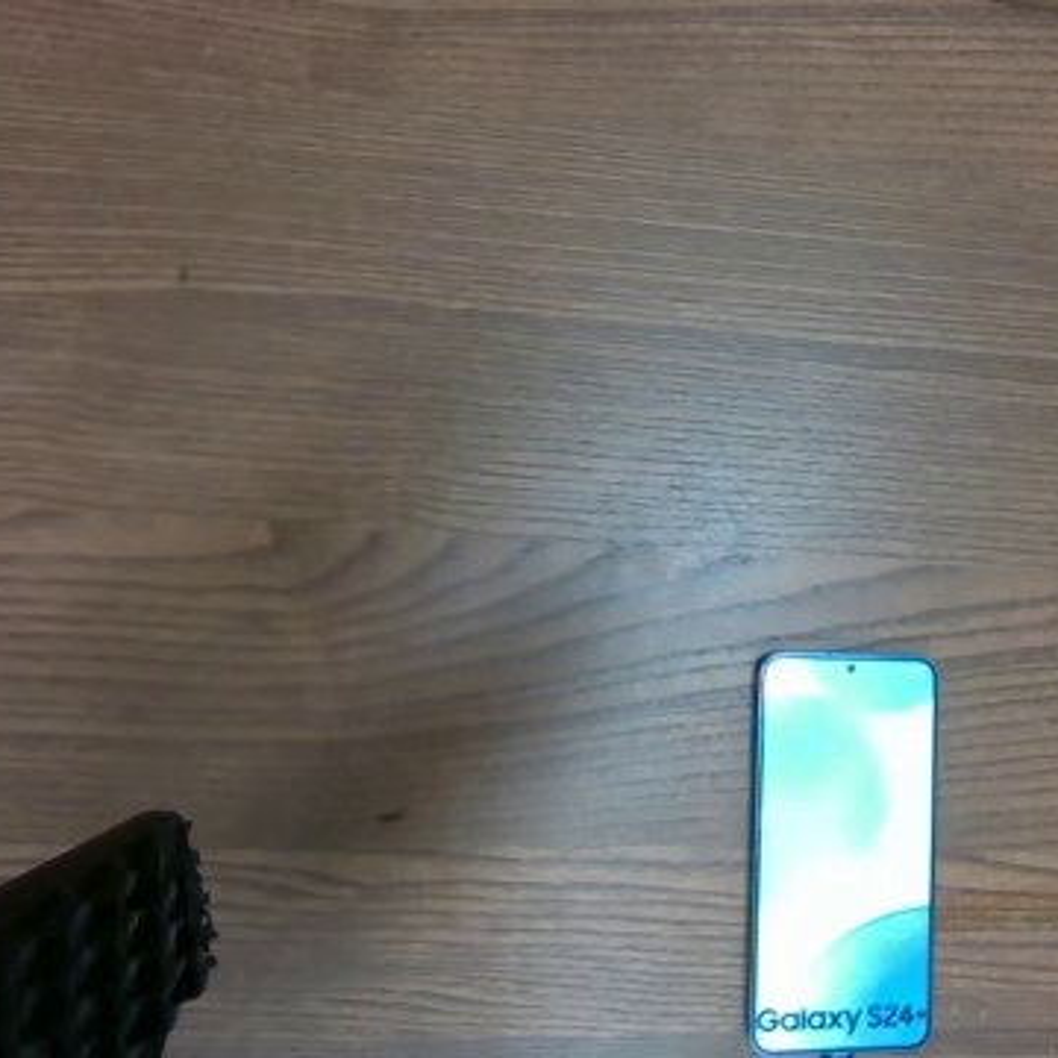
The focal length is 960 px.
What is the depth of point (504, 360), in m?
0.378
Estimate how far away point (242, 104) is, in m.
0.368
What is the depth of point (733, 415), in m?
0.392
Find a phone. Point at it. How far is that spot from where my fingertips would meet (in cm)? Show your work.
Where the fingertips would meet: at (660, 868), depth ≈ 9.5 cm
Phone: at (839, 988), depth ≈ 37.6 cm
Forward = object depth - fingertip depth = 37.6 - 9.5 = 28.1 cm
Right of the fingertips ≈ 6.8 cm
Down from the fingertips ≈ 14.8 cm
Straight-line distance = √(forward² + right² + down²) = √(28.1² + 6.8² + 14.8²) = 32.5 cm
